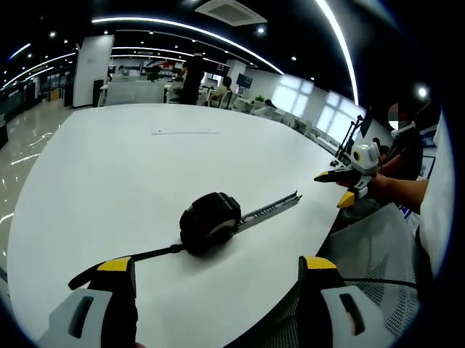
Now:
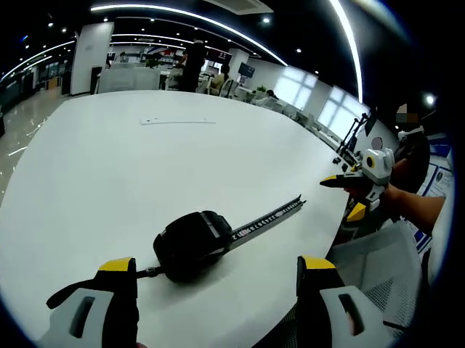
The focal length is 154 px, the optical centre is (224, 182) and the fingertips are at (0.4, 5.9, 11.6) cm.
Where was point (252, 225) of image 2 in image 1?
[255, 213]
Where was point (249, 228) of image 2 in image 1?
[253, 215]
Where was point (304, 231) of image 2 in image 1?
[301, 220]
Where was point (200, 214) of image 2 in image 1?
[217, 193]
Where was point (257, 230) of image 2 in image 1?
[260, 217]
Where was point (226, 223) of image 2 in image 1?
[236, 202]
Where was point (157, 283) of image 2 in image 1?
[179, 258]
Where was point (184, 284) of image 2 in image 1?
[202, 258]
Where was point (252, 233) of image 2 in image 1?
[256, 219]
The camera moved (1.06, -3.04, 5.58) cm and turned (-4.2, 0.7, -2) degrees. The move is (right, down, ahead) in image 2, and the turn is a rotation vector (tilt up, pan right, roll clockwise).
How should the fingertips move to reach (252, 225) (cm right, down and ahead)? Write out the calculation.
Match in image 1: (255, 213)
Lens distortion: small
Without the rotation = (255, 213) rotated by (4.2, -0.7, 2) degrees = (252, 202)
Disparity in y = 202 - 225 = -23 px
Pixels from centre = 202 - 182 = 20 px
Depth = (focal length × move down - pixels from centre × move ahead) / disparity = (154 × (-3.04) - 20 × 5.58) / (-23) = (-468.16 - 111.6) / (-23) = -579.76 / (-23) = 25.2 cm
Right of the camera ≈ 4.8 cm
Down from the camera ≈ 7.3 cm
From the fingertips = (right, down, depth) - fingertips = (4.8, 7.3, 25.2) - (0.4, 5.9, 11.6) = (4.4, 1.4, 13.6) cm
If I closed now, would that point be between the fingertips? no
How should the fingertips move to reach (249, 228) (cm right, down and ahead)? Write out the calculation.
Match in image 1: (253, 215)
Lens distortion: small
Without the rotation = (253, 215) rotated by (4.2, -0.7, 2) degrees = (250, 204)
Disparity in y = 204 - 228 = -24 px
Pixels from centre = 204 - 182 = 22 px
Depth = (focal length × move down - pixels from centre × move ahead) / disparity = (154 × (-3.04) - 22 × 5.58) / (-24) = (-468.16 - 122.76) / (-24) = -590.92 / (-24) = 24.6 cm
Right of the camera ≈ 4.2 cm
Down from the camera ≈ 7.7 cm
From the fingertips = (right, down, depth) - fingertips = (4.2, 7.7, 24.6) - (0.4, 5.9, 11.6) = (3.8, 1.8, 13.0) cm
If I closed now, would that point be between the fingertips? no
